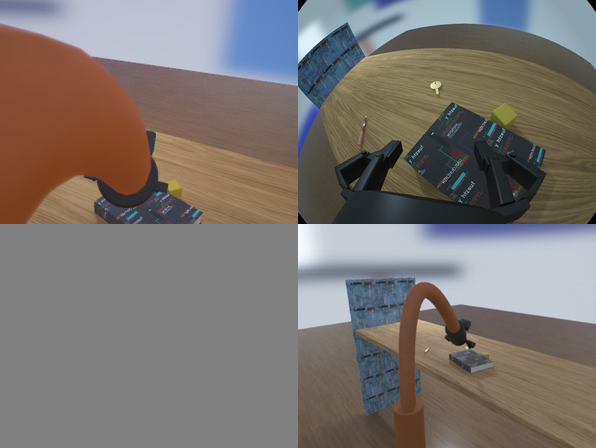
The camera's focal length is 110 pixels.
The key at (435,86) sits 254mm from the camera.
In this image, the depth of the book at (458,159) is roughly 133mm.
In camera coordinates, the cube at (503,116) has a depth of 152mm.
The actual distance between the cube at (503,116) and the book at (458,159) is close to 92mm.
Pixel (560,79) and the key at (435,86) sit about 391mm from each other.
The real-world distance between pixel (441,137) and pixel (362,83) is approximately 440mm.
